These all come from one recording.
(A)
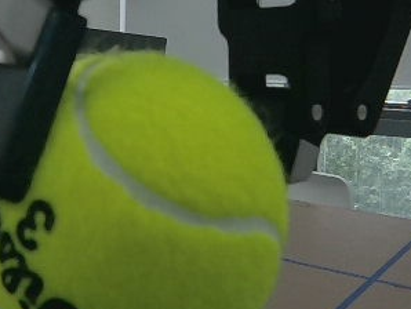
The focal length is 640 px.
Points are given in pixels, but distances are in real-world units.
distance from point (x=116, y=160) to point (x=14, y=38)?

~29 mm

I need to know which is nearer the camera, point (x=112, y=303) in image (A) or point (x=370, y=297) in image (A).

point (x=112, y=303) in image (A)

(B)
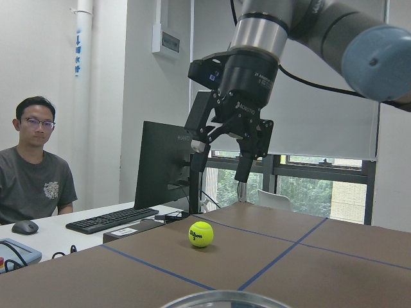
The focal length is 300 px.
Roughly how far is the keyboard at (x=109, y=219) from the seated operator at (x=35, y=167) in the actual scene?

~574 mm

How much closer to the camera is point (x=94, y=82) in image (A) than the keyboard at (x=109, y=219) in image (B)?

1213 mm

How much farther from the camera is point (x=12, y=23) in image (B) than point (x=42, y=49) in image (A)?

2100 mm

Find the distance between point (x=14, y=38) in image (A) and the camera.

~113 mm

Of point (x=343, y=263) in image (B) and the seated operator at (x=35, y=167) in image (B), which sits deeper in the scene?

the seated operator at (x=35, y=167) in image (B)

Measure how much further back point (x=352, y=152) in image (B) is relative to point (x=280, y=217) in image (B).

~1141 mm

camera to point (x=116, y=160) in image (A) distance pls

~113 mm

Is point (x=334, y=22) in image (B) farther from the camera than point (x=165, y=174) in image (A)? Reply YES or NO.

YES

